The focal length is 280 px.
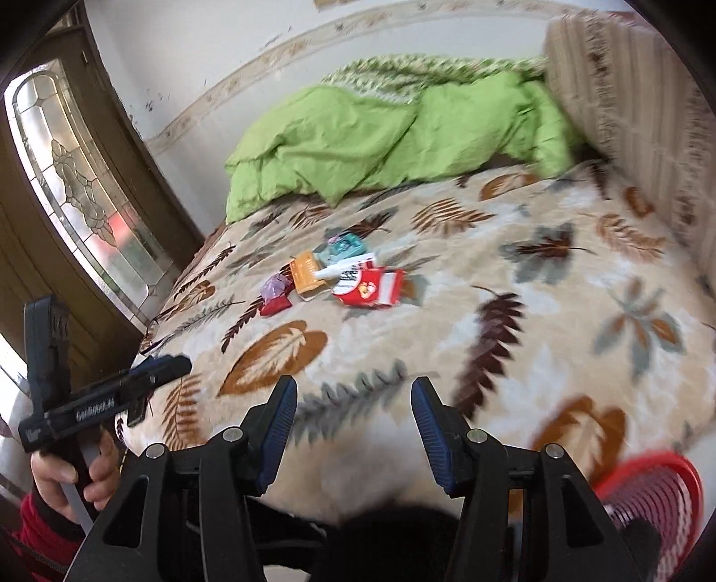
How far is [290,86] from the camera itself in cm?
74.5

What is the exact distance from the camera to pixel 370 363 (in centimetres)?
30.8

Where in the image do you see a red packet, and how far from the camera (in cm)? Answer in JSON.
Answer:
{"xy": [369, 286], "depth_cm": 37.3}

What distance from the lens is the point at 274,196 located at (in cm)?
70.1

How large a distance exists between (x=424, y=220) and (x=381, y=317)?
0.238 metres

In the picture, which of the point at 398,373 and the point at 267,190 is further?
the point at 267,190

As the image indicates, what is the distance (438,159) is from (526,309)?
1.547 ft

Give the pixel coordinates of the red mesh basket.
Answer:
(657,492)

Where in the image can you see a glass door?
(76,178)

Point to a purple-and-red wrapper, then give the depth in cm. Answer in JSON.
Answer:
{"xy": [275, 293], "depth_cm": 43.8}

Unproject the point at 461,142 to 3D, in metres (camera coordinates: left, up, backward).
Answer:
(-0.257, 0.397, -0.530)

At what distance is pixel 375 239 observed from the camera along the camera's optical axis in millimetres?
498

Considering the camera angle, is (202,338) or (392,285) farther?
(202,338)

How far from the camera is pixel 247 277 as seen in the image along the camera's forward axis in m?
0.558

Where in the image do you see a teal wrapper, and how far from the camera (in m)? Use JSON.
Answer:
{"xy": [345, 246], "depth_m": 0.480}

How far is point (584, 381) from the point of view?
0.189m

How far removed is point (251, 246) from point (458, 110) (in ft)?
2.096

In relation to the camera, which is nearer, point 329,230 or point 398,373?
point 398,373

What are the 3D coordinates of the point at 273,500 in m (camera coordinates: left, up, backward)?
(0.086, -0.208, -0.238)

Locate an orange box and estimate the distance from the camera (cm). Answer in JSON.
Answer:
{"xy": [305, 271], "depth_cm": 46.0}

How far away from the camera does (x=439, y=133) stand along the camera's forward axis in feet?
1.822

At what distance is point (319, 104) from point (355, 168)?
0.234 meters

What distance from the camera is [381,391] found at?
0.278 m
